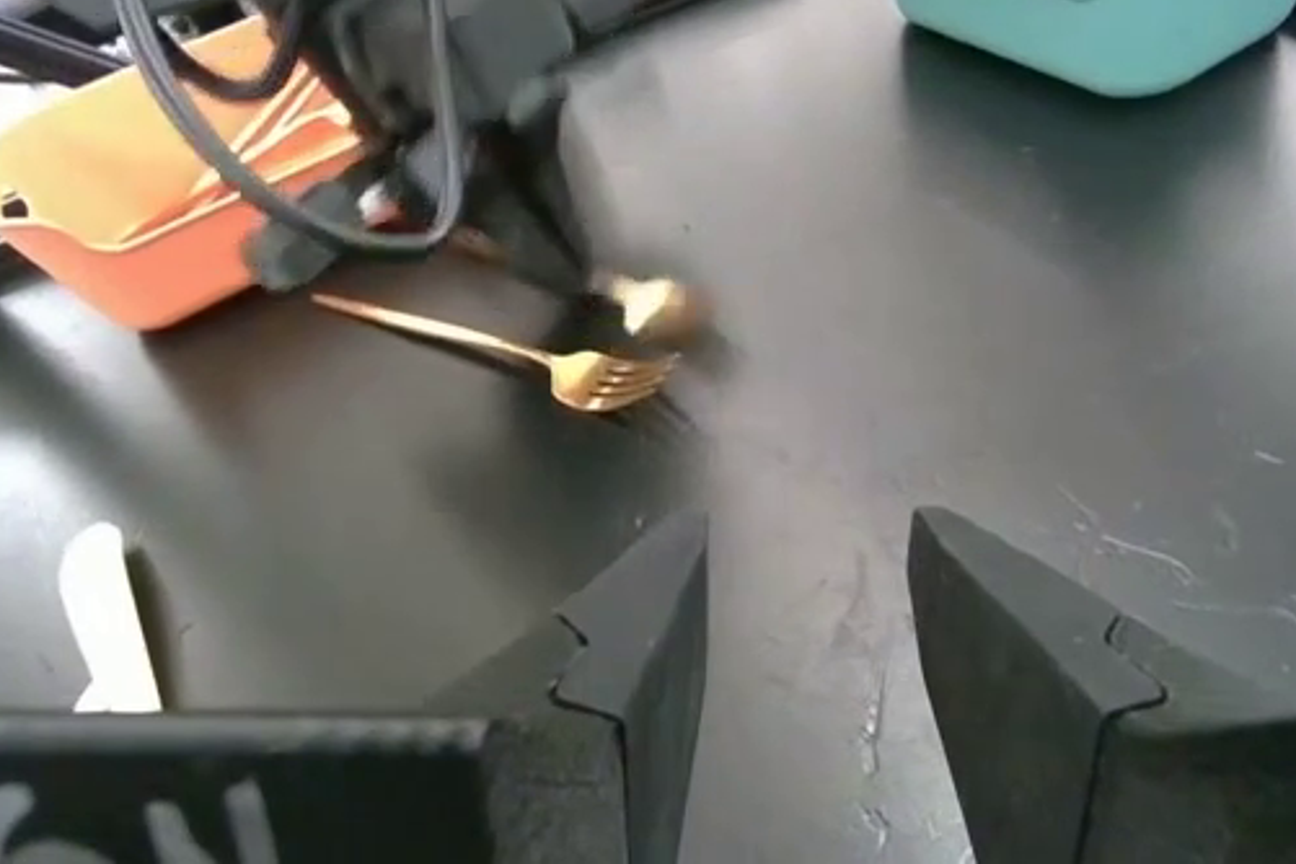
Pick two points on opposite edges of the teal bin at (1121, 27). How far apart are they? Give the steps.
Physical size ≈ 18.2 cm
Edge pixels: (904, 14), (1286, 14)
Size in the image = 1286 − 904 = 382 px
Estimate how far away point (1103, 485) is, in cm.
26.0
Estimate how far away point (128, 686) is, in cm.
27.1
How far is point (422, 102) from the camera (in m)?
0.286
